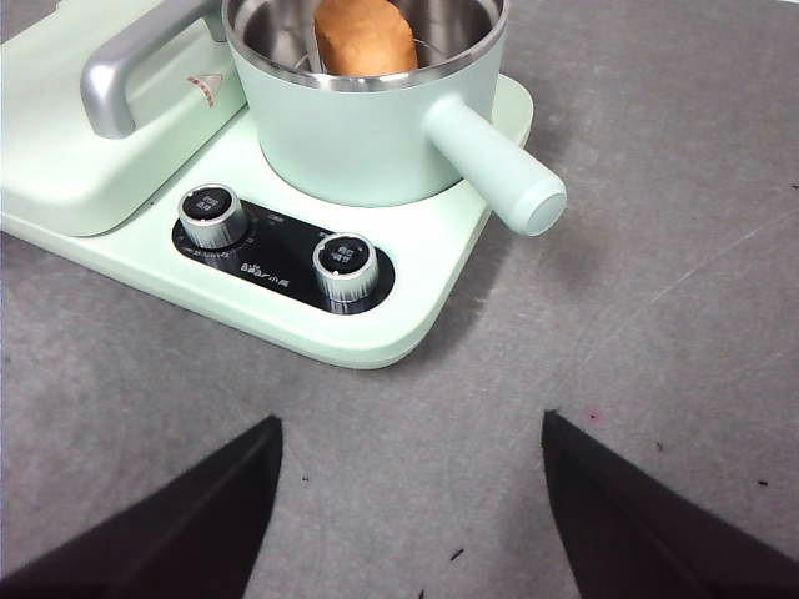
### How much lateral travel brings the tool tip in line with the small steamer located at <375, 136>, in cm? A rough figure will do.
2 cm to the left, roughly.

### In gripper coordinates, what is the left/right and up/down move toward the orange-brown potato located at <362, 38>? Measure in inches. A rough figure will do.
It's 1 in to the left and 4 in up.

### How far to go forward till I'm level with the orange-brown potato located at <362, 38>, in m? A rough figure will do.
About 0.22 m along the axis.

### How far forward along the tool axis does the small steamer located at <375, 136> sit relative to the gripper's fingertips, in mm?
Something like 203 mm.

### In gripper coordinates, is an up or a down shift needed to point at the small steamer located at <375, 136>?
For pointing at the small steamer located at <375, 136>, the required vertical shift in the end effector's frame is up.

